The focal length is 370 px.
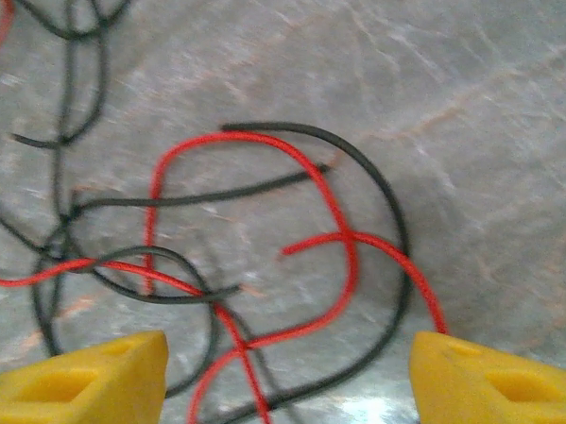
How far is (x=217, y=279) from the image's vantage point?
0.491 ft

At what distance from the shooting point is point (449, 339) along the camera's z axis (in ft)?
0.278

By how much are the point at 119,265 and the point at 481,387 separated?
0.446ft

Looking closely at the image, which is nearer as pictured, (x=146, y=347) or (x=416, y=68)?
(x=146, y=347)

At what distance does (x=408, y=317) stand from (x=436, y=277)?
0.017 m

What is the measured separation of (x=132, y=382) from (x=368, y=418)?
0.091m

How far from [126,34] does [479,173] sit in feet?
0.517

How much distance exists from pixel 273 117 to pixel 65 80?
4.32 inches

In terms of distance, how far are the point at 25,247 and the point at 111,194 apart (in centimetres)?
6.1

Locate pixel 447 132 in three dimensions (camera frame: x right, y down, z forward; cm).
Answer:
(5.5, -2.6, 12.2)

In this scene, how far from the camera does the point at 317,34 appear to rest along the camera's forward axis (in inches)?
5.37

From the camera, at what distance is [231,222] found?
0.484ft

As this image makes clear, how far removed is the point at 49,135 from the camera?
0.180m

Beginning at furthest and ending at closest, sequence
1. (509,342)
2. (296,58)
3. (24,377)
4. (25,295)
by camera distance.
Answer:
(25,295)
(296,58)
(509,342)
(24,377)

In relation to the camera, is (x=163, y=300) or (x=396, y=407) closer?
(x=396, y=407)

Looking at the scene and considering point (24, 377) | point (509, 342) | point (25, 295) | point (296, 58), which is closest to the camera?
point (24, 377)

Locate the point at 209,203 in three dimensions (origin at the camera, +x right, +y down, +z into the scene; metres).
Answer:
(-0.030, -0.003, 0.151)

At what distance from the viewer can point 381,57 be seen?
5.07 inches

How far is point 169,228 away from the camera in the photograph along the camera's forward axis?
0.516 ft

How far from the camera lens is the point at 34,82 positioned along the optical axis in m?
0.184

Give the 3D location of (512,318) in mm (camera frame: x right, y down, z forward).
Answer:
(73, 34, 115)

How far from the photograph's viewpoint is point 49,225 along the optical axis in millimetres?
180

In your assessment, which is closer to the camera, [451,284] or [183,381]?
[451,284]
